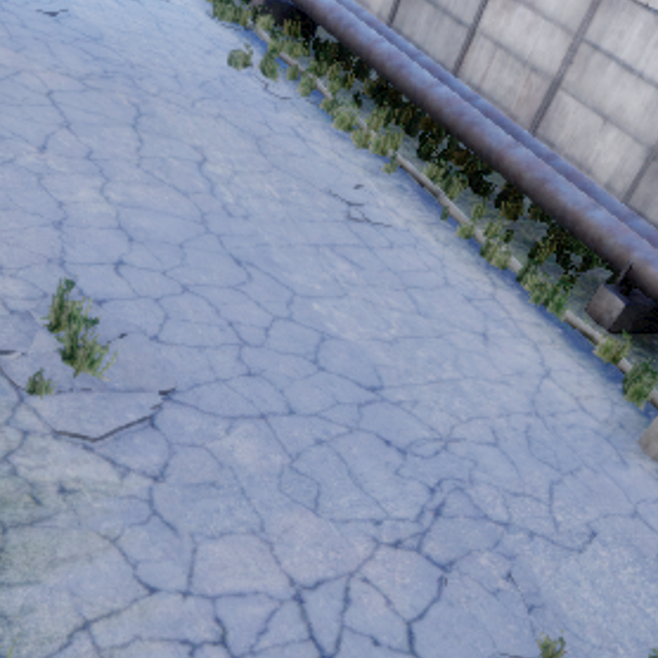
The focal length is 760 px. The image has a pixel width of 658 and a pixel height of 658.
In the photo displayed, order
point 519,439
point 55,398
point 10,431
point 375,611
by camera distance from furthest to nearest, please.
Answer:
point 519,439
point 55,398
point 10,431
point 375,611

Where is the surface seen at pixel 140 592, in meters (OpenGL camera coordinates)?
(-1.19, -1.68, -4.68)

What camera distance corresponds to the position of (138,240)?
28.2 feet

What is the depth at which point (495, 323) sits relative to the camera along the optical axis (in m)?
10.2

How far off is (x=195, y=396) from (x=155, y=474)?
110 centimetres

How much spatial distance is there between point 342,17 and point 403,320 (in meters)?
10.0

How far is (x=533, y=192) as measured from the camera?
12756 millimetres

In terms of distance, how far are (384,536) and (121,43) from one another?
434 inches

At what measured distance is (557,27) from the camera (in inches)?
642

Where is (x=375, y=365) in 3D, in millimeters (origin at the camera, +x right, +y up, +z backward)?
(508, -432, -8121)

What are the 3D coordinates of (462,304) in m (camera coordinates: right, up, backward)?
(1.82, 0.28, -10.33)

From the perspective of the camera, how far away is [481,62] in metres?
18.0

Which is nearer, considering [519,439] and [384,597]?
[384,597]

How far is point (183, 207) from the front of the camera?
31.8 ft

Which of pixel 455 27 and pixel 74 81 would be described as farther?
pixel 455 27

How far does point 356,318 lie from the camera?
888 cm

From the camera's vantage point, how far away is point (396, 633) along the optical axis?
16.6ft

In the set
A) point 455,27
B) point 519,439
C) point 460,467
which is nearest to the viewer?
point 460,467

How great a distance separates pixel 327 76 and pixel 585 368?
10266 mm

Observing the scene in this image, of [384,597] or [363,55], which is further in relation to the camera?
[363,55]

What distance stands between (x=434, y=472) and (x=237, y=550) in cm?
230

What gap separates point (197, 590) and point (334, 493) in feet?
5.35

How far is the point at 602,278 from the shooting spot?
1356cm
